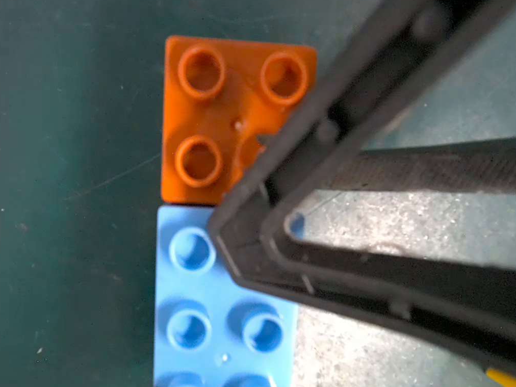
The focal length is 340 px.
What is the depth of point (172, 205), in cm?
8.7
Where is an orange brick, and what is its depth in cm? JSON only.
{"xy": [236, 86], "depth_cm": 8.2}
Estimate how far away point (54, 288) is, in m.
0.124
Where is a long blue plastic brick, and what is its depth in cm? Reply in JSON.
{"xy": [226, 329], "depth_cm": 8.2}
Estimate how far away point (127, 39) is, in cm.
11.7
